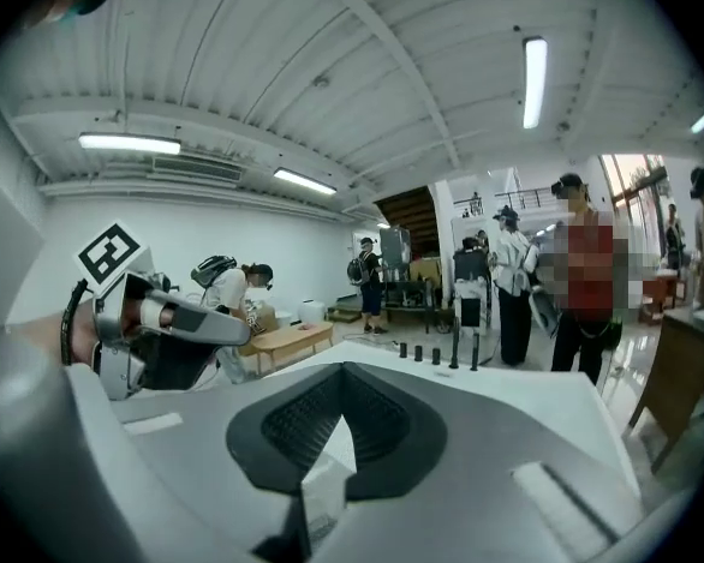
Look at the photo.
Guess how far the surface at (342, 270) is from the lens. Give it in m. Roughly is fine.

4.9 meters.

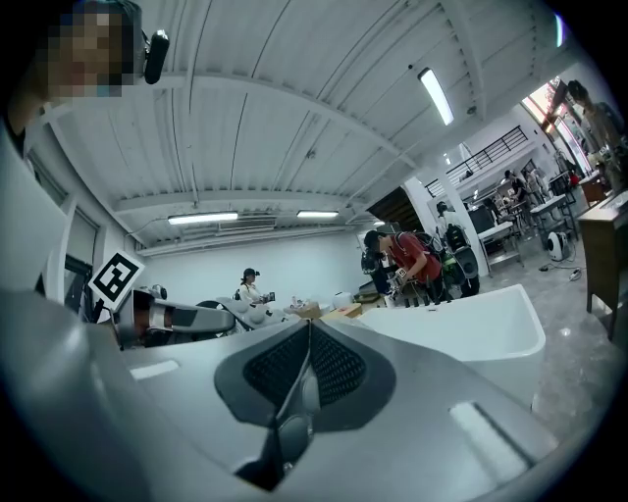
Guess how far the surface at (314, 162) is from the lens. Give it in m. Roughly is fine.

2.2 meters.

